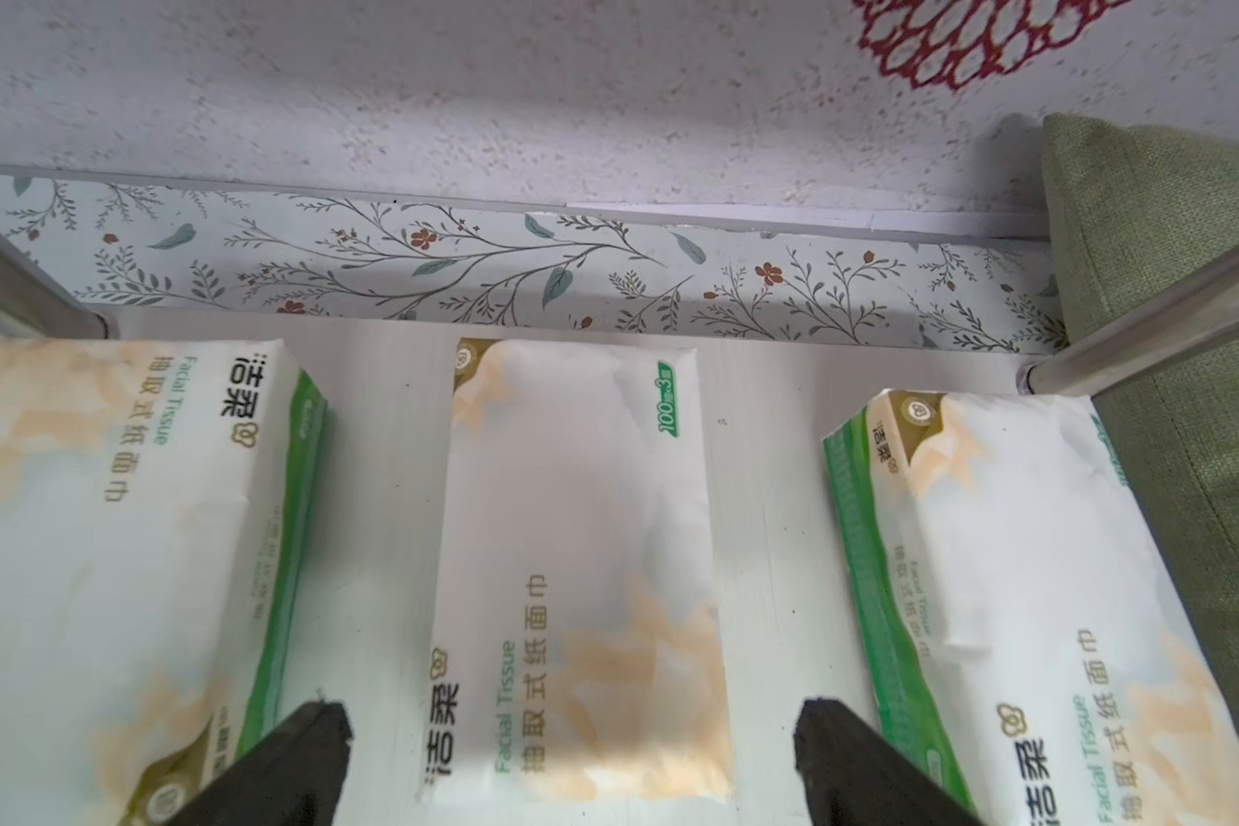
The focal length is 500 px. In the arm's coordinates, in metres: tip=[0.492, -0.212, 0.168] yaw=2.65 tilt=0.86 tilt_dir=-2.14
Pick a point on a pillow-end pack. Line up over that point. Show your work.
Pillow-end pack: at (1028, 606)
Where the gripper would land: (569, 709)
Offset right in the image ≈ 0.137 m
Offset up in the image ≈ 0.026 m
Image right, in the arm's axes = (cos(yaw), sin(yaw)) = (cos(2.65), sin(2.65)) = (-0.882, 0.472)
Image up, in the arm's axes = (-sin(yaw), cos(yaw)) = (-0.472, -0.882)
Move = offset right * image right + offset up * image up = 0.137 * (-0.882, 0.472) + 0.026 * (-0.472, -0.882) = (-0.133, 0.042) m
Goal = tip + move = (0.492, -0.212) + (-0.133, 0.042) = (0.359, -0.170) m
Distance to move = sqrt((-0.133)^2 + 0.042^2) = 0.139 m
Lined up already (within 0.02 m)? 0.139 >= 0.02, so no
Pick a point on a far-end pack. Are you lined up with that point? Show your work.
Far-end pack: at (96, 544)
Where the gripper would land: (569, 709)
Offset right in the image ≈ -0.130 m
Offset up in the image ≈ 0.039 m
Image right, in the arm's axes = (cos(yaw), sin(yaw)) = (cos(2.65), sin(2.65)) = (-0.882, 0.472)
Image up, in the arm's axes = (-sin(yaw), cos(yaw)) = (-0.472, -0.882)
Move = offset right * image right + offset up * image up = -0.130 * (-0.882, 0.472) + 0.039 * (-0.472, -0.882) = (0.096, -0.096) m
Goal = tip + move = (0.492, -0.212) + (0.096, -0.096) = (0.588, -0.308) m
Distance to move = sqrt(0.096^2 + (-0.096)^2) = 0.136 m
Lined up (within 0.02 m)? 0.136 >= 0.02, so no
